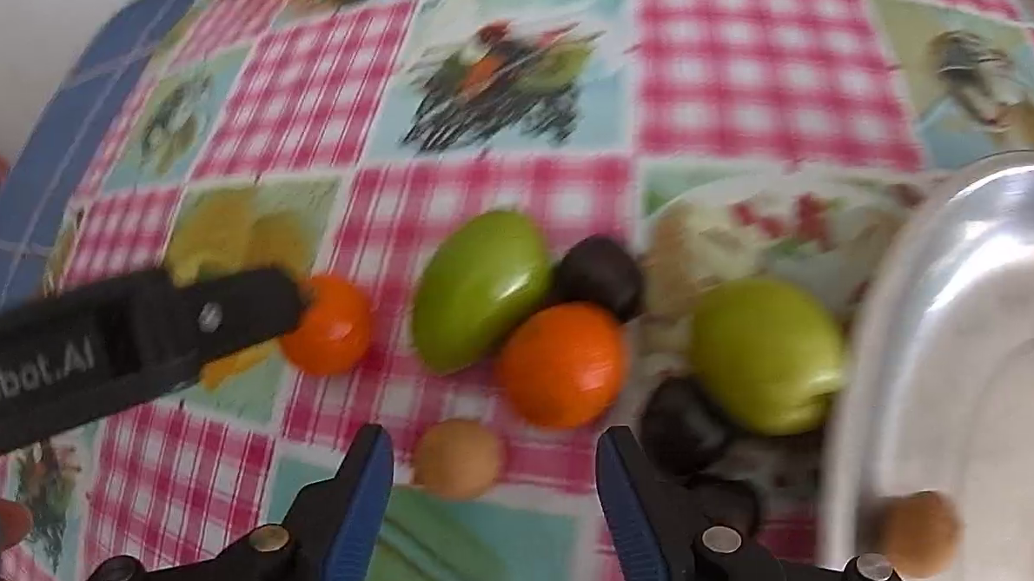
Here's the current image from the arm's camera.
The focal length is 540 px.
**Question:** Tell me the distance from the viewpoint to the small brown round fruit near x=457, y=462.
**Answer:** about 14.9 centimeters

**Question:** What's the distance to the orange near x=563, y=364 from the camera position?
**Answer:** about 14.1 centimeters

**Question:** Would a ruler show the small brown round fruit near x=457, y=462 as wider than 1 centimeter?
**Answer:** yes

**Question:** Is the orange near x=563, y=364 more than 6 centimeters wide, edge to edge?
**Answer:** no

